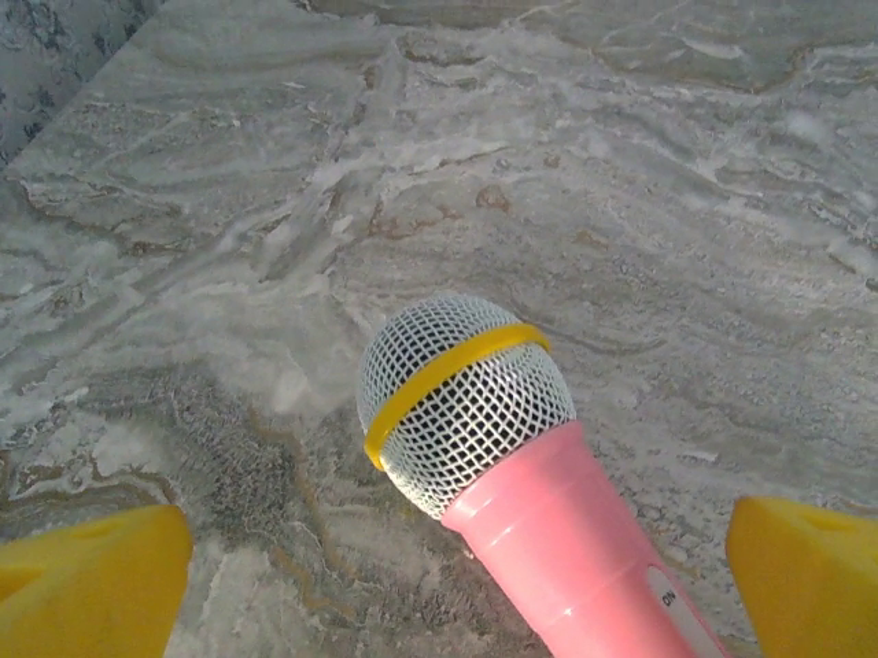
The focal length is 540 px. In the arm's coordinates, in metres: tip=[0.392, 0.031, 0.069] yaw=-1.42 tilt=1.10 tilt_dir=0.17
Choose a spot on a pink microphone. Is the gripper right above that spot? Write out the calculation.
Pink microphone: pixel (549, 480)
Where the gripper would land: (464, 597)
Offset right in the image ≈ 0.019 m
Offset up in the image ≈ 0.013 m
Image right, in the arm's axes = (cos(yaw), sin(yaw)) = (cos(-1.42), sin(-1.42)) = (0.150, -0.989)
Image up, in the arm's axes = (-sin(yaw), cos(yaw)) = (0.989, 0.150)
Move = offset right × image right + offset up × image up = 0.019 × (0.150, -0.989) + 0.013 × (0.989, 0.150) = (0.016, -0.017) m
Goal = tip + move = (0.392, 0.031) + (0.016, -0.017) = (0.408, 0.014) m
Length of the move = √(0.016² + (-0.017)²) = 0.023 m
Lined up (within 0.02 m)? 0.023 ≥ 0.02, so no
